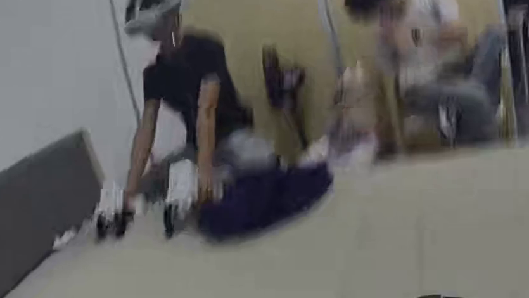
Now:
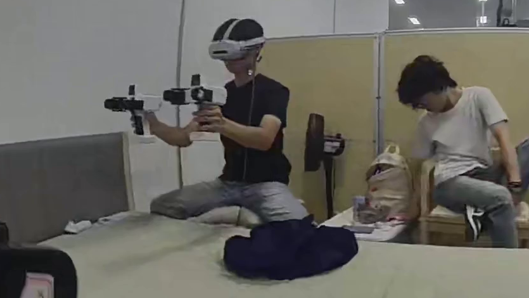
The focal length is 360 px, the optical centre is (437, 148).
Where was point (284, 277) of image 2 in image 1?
[265, 225]
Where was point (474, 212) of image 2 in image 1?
[447, 115]
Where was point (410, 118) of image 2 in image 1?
[364, 32]
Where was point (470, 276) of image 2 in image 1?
[450, 184]
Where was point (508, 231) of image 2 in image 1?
[485, 128]
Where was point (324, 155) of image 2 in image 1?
[286, 88]
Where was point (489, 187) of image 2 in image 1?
[458, 88]
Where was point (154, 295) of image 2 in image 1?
[145, 285]
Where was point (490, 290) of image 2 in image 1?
[472, 195]
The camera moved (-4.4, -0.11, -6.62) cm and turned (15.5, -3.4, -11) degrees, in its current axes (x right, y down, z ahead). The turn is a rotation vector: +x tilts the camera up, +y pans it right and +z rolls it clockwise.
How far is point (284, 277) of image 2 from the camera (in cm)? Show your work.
Match in image 1: (265, 225)
Lens distortion: too large to triangulate
Estimated depth ≈ 87.4 cm
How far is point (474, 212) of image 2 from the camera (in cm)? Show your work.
Match in image 1: (447, 115)
Lens distortion: small
With the camera's turn undone = (447, 115) rotated by (-15.5, 3.4, 11) degrees = (465, 217)
Parallax in x = 465 - 474 = -9 px, too small to triangulate
Estimated depth ≈ 152.2 cm
